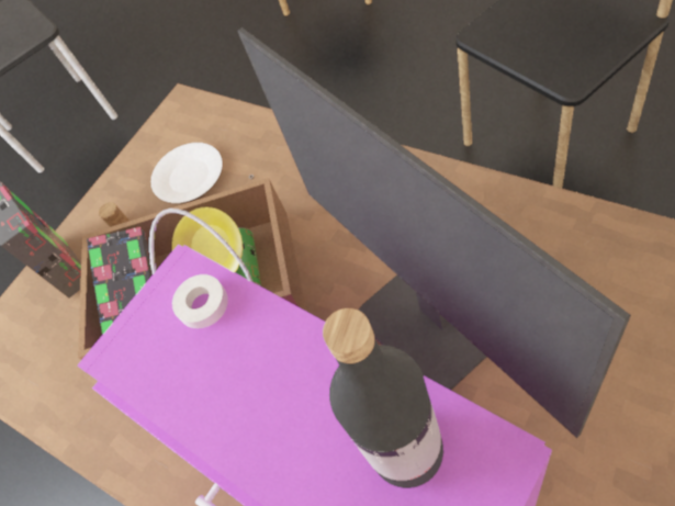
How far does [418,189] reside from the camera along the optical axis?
26.37 inches

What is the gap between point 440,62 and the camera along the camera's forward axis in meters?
2.397

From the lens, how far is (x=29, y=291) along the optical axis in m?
1.298

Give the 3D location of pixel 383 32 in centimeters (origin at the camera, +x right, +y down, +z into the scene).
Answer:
(19.4, -92.8, 256.1)

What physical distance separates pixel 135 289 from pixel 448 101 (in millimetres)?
1556

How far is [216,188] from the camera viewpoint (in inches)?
52.49

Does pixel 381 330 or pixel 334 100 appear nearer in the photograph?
pixel 334 100

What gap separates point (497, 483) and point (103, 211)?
100.4 centimetres

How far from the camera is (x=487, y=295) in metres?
0.718

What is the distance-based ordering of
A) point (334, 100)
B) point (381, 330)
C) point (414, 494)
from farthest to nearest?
point (381, 330) → point (334, 100) → point (414, 494)

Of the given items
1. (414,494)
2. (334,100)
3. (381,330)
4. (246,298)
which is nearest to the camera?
(414,494)

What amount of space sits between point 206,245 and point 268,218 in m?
0.158

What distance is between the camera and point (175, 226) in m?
1.199

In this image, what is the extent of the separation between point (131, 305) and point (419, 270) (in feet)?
1.301

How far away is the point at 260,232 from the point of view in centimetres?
124.0

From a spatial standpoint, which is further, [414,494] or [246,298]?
[246,298]

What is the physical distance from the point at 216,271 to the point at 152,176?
0.657 m

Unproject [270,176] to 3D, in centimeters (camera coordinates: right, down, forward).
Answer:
(-14.5, -16.6, 131.7)

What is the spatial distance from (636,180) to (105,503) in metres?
1.883

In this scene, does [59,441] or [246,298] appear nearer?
[246,298]

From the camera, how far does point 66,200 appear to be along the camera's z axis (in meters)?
2.456

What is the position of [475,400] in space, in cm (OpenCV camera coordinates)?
(22.1, 23.5, 97.5)

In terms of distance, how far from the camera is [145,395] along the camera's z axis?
0.727 meters
